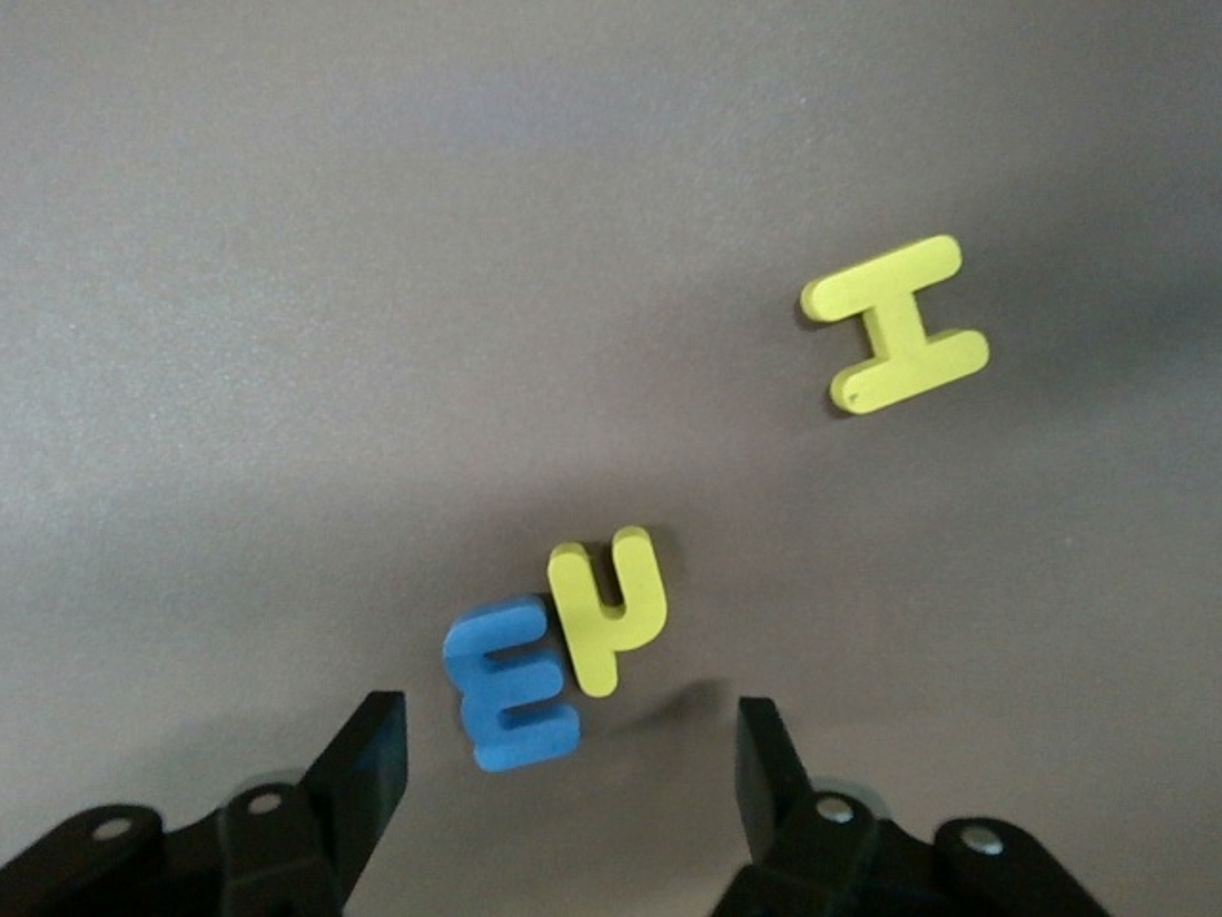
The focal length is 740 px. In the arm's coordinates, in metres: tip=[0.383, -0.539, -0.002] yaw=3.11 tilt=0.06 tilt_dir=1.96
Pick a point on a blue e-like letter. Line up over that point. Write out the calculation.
Blue e-like letter: pixel (506, 682)
Spot straight below the gripper: (570, 746)
Offset right in the picture ≈ -0.013 m
Offset up in the picture ≈ 0.016 m
Picture right, in the arm's axes = (cos(yaw), sin(yaw)) = (cos(3.11), sin(3.11)) = (-1.000, 0.032)
Picture up, in the arm's axes = (-sin(yaw), cos(yaw)) = (-0.032, -1.000)
Move = offset right × picture right + offset up × picture up = -0.013 × (-1.000, 0.032) + 0.016 × (-0.032, -1.000) = (0.012, -0.016) m
New position = tip + move = (0.383, -0.539) + (0.012, -0.016) = (0.395, -0.555) m
Distance to move = √(0.012² + (-0.016)²) = 0.02000 m
Already lined up (within 0.02 m)? 0.02000 ≥ 0.02, so no
